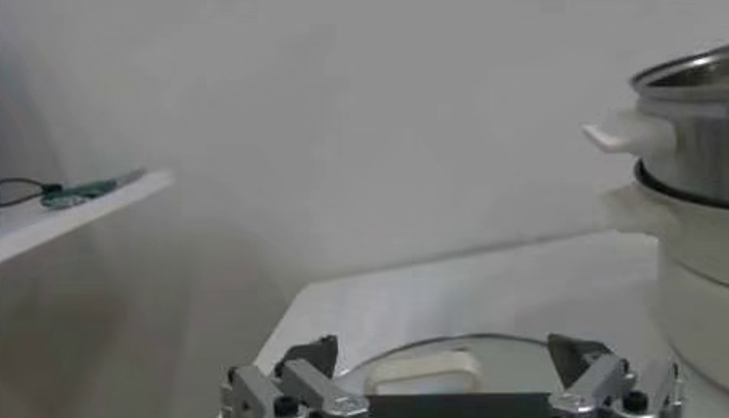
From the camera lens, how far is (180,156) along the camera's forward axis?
2.575 ft

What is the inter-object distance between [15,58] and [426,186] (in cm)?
60.6

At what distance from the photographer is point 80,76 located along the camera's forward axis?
2.556 ft

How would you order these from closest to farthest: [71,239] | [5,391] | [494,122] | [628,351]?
[628,351] < [494,122] < [71,239] < [5,391]

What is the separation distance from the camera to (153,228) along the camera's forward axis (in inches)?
32.57

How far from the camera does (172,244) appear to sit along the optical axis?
0.83 m

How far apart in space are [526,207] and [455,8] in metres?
0.27

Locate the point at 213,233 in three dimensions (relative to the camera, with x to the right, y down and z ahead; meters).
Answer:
(-0.222, 0.036, 0.810)

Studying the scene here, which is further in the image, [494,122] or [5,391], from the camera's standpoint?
[5,391]

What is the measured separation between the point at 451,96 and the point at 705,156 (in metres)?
0.41

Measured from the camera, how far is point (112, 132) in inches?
31.27

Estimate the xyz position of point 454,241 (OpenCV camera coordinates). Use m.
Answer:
(0.128, 0.045, 0.741)

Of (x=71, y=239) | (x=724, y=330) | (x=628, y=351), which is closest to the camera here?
(x=724, y=330)

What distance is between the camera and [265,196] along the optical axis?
777 mm

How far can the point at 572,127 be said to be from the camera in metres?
0.67

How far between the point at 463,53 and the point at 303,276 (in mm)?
392

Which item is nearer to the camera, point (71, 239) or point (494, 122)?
point (494, 122)

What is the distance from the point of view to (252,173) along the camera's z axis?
0.77 m

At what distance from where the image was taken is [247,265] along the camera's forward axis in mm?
815

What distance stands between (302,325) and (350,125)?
27.1 cm

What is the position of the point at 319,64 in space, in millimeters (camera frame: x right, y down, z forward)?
(-57, -189, 709)

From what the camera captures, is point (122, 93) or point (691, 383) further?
point (122, 93)

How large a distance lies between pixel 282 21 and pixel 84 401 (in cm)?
73.7
